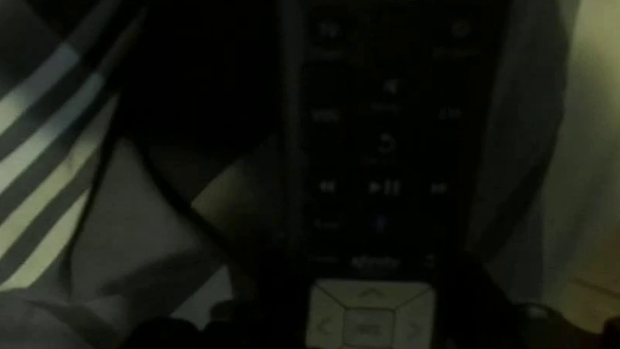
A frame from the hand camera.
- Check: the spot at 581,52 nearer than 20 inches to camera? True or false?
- True.
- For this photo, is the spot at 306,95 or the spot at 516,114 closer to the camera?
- The spot at 306,95.
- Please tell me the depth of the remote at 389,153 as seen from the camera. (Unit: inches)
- 5.1 inches.
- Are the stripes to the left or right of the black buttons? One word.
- Left
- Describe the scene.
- The photo is very dim and blurry. A dark remote control with a pale directional pad stands upright in the view, with what look like dark gripper parts along the bottom edge. Behind it is greyish, fabric-like material, with light and dark stripes on the left.
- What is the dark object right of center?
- It is a remote control with rows of dark buttons and a pale directional pad.
